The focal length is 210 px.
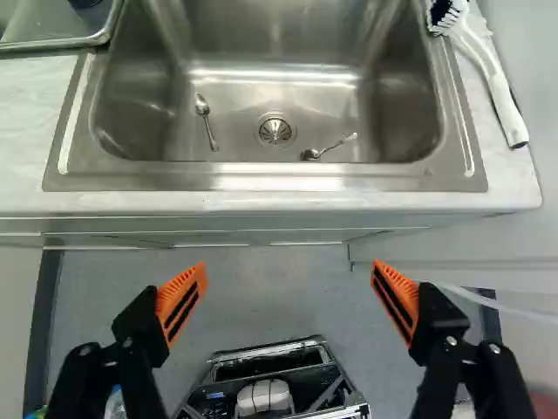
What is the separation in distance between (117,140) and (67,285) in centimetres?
105.3

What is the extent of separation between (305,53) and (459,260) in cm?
57.9

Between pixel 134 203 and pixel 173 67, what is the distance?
0.39 meters

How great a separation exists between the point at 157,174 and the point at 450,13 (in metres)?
0.51

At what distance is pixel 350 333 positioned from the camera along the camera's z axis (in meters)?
0.99

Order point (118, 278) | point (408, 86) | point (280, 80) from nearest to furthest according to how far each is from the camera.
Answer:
point (408, 86), point (280, 80), point (118, 278)

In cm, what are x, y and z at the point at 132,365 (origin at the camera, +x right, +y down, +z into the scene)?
(-7.0, 6.8, 9.3)

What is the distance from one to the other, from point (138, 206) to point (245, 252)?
0.78m

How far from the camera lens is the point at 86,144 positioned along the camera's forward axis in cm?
28.2

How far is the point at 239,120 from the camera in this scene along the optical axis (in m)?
0.53

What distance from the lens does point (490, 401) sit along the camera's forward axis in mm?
84

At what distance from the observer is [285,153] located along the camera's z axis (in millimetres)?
514

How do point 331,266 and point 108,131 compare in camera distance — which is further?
point 331,266

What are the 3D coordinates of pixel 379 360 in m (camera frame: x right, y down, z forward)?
(0.442, 0.679, 0.977)

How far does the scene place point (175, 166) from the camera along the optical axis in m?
0.28

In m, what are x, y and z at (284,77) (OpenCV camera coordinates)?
(-0.005, -0.360, 0.536)

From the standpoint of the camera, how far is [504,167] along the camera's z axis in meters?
0.32

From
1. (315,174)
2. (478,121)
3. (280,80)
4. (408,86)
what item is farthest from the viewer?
(280,80)

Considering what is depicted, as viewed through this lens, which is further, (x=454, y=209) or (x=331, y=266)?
(x=331, y=266)

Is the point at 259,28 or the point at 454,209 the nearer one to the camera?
the point at 454,209

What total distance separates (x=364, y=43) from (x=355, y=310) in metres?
1.02

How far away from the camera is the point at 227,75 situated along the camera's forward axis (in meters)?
0.53

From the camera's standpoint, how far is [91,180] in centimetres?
27.0
